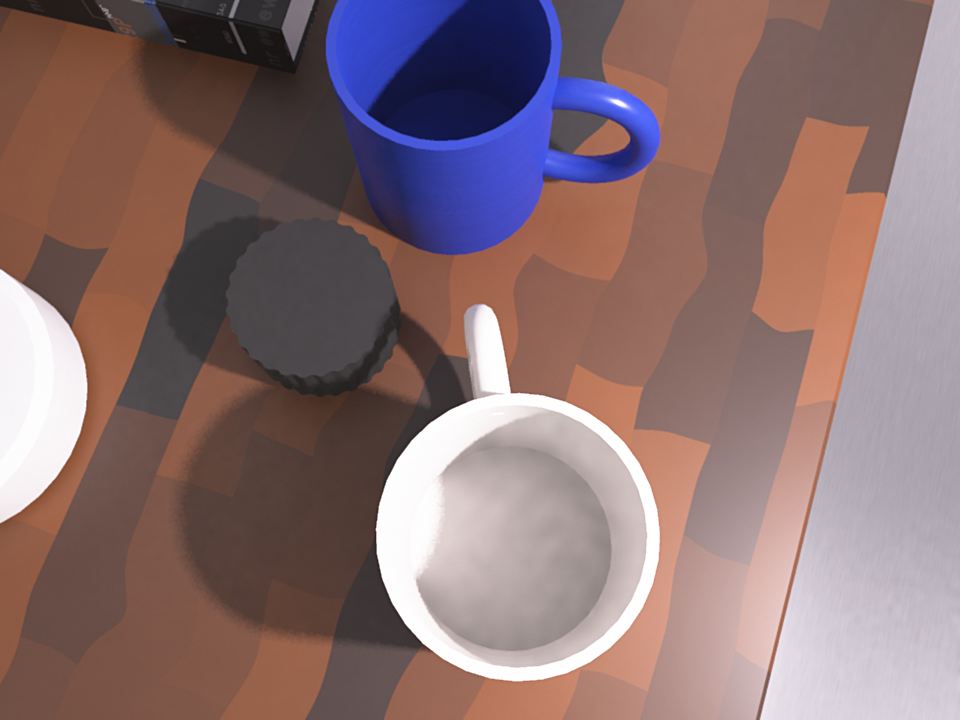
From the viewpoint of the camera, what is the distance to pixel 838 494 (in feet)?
3.90

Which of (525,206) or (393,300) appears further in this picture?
(525,206)

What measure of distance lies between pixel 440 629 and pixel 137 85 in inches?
9.65

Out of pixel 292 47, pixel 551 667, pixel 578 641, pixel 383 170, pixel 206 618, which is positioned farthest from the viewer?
pixel 292 47

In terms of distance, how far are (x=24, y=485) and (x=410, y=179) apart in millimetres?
167

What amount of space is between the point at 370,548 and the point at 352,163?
0.15 m

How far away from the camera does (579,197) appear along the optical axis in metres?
0.36

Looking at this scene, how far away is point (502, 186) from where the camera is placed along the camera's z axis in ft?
1.00

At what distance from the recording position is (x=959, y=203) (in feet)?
4.21

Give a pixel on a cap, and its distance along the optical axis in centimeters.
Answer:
(315, 307), 31.6 centimeters

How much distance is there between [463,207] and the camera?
0.31 m

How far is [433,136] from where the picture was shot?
36.1 cm

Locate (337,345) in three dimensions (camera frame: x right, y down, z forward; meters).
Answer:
(-0.048, -0.005, 0.313)

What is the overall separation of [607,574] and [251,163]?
20.5 centimetres

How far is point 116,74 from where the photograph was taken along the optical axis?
37.4 centimetres

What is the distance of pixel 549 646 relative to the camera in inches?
11.94

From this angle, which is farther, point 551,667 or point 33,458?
point 33,458

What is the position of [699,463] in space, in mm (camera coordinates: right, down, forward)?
(79, 37, 334)
